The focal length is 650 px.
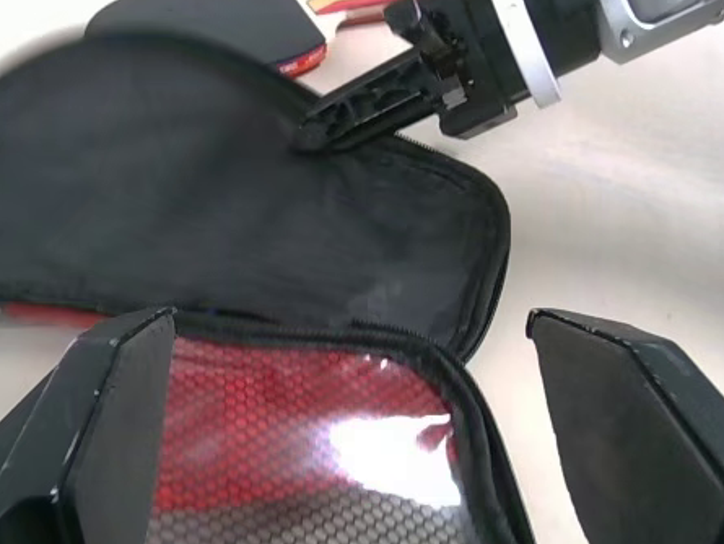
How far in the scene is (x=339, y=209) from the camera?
0.992ft

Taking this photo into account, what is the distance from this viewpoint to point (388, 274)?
0.273 meters

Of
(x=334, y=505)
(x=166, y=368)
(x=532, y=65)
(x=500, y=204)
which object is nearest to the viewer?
(x=166, y=368)

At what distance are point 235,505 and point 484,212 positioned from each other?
180mm

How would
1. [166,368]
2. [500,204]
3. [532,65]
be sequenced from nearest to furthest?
[166,368] → [532,65] → [500,204]

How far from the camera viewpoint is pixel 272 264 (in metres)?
0.274

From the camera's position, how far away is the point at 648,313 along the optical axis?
0.879 ft

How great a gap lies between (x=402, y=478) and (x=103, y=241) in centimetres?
17.1

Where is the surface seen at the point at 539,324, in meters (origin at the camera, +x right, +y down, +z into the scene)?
(0.029, 0.009, 0.109)

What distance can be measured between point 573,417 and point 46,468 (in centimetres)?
6.9

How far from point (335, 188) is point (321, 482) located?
162 millimetres

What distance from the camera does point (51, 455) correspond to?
0.060 metres

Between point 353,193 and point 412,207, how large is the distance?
2.9 centimetres

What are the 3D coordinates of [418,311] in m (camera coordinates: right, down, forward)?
(0.022, 0.016, 0.257)

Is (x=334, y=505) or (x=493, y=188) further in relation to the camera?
(x=493, y=188)

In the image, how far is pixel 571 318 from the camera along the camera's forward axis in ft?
0.323

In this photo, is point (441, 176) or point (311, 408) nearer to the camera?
point (311, 408)

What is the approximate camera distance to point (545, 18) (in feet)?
0.799

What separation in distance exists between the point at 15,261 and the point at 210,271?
0.284ft

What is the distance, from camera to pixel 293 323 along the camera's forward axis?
0.798 feet

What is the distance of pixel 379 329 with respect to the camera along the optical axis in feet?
0.751

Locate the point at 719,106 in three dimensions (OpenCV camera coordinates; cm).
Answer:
(20.4, -9.5, 38.2)

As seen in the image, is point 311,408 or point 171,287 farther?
point 171,287
